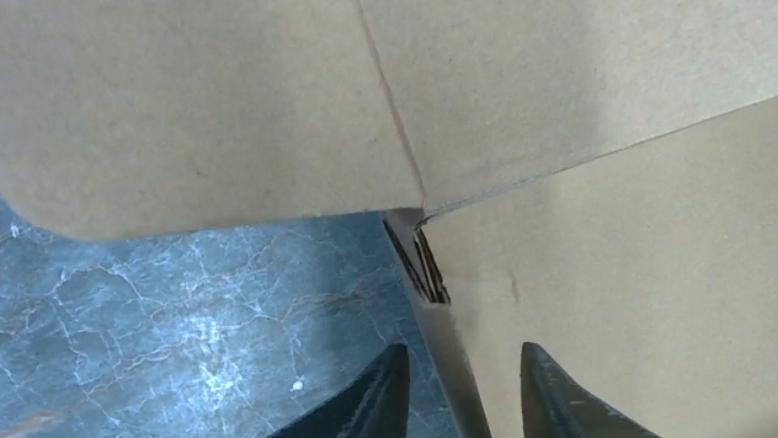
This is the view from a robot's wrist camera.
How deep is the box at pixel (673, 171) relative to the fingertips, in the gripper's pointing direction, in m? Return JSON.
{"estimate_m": 0.089}

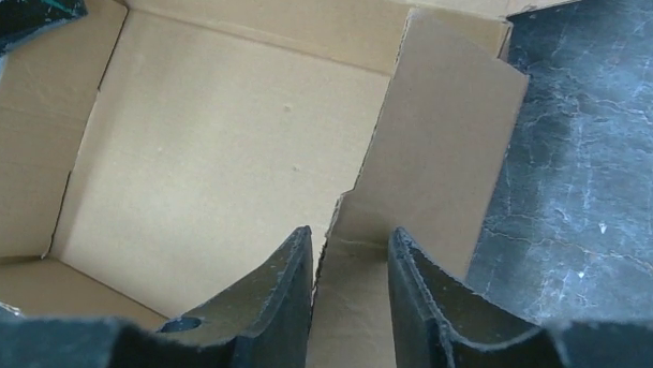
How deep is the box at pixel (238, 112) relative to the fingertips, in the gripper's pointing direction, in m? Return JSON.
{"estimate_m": 0.127}

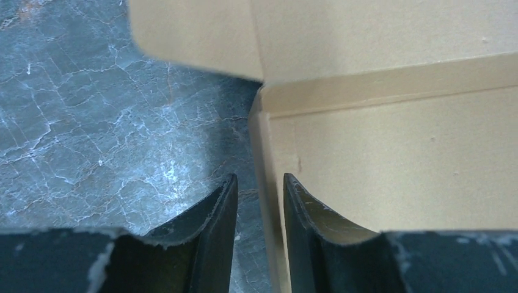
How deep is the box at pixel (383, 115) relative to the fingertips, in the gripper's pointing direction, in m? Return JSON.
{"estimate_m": 0.069}

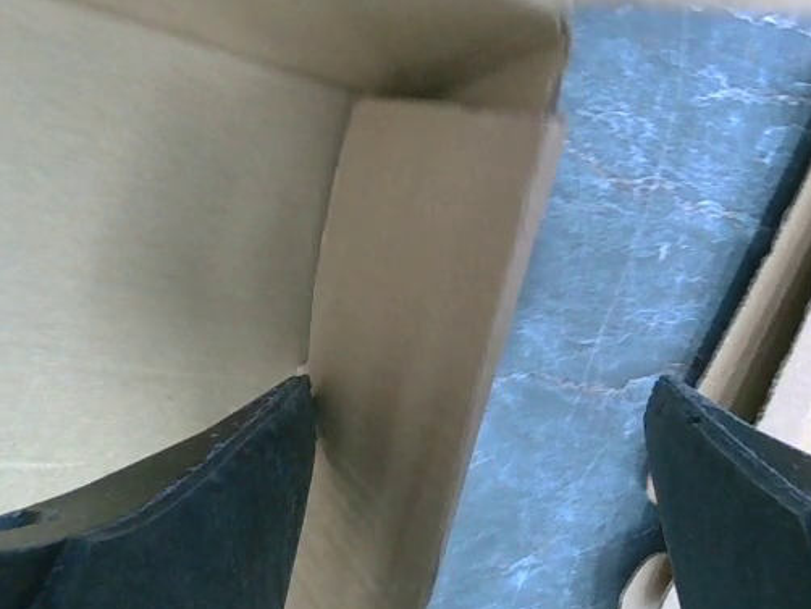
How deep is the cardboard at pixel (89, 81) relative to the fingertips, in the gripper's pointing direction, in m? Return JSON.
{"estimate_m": 0.035}

